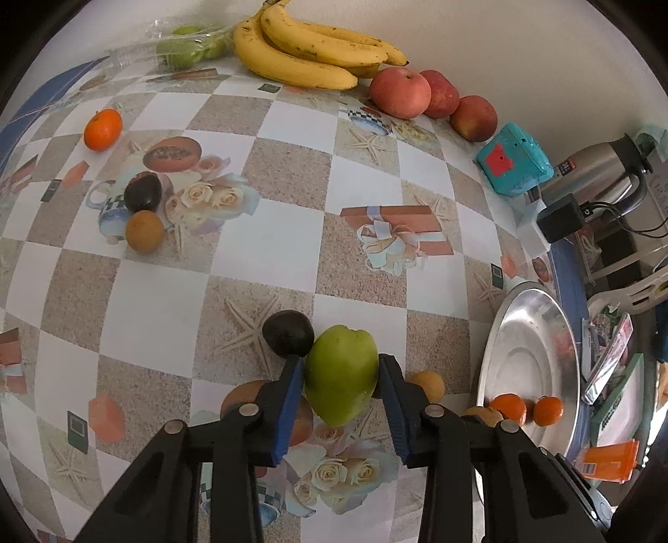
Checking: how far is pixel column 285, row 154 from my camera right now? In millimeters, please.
roughly 179 mm

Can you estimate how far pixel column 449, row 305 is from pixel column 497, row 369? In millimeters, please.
roughly 82 mm

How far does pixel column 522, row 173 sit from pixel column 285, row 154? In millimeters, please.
roughly 286 mm

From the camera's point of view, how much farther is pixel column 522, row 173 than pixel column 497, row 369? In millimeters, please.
roughly 43 mm

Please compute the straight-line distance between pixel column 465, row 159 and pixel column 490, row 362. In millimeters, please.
roughly 257 mm

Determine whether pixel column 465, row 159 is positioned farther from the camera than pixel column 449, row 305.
yes

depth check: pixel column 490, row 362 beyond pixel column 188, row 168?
yes

